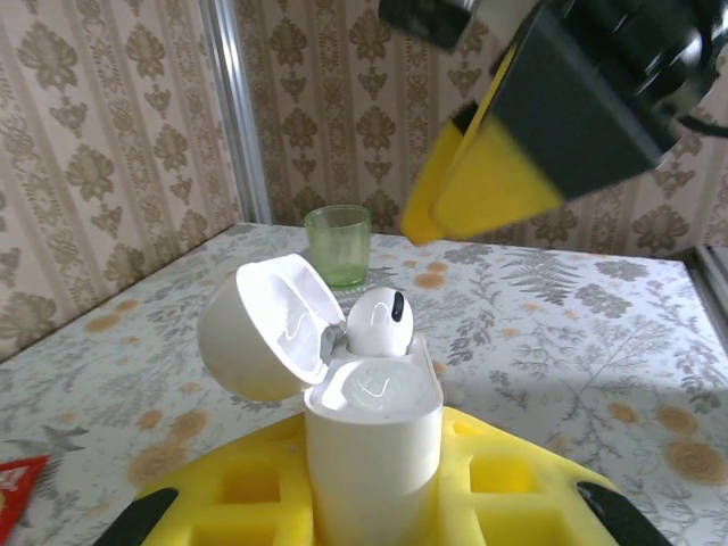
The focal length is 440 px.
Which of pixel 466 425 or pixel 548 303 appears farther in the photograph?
pixel 548 303

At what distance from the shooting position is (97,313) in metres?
0.562

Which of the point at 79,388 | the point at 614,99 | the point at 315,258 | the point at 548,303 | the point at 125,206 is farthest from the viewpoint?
the point at 125,206

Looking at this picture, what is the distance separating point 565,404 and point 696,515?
4.32 inches

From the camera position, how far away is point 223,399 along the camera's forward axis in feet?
1.330

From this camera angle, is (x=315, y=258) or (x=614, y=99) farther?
(x=315, y=258)

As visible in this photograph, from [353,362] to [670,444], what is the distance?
1.170ft

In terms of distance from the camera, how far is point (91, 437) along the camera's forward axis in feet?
1.230

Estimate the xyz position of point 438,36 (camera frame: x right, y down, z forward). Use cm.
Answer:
(3.1, -10.4, 19.4)

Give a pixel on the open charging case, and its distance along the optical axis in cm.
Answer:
(373, 421), 5.9 cm

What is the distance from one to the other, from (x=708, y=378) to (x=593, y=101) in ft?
1.224

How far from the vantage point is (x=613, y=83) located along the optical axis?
13.7cm

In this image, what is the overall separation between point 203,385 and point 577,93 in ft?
1.319

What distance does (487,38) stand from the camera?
0.595 metres

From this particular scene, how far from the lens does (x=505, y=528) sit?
0.056m

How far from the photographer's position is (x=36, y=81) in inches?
19.65

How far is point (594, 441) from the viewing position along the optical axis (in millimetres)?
335

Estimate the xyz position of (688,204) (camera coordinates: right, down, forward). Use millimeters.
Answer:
(432, -94, 591)
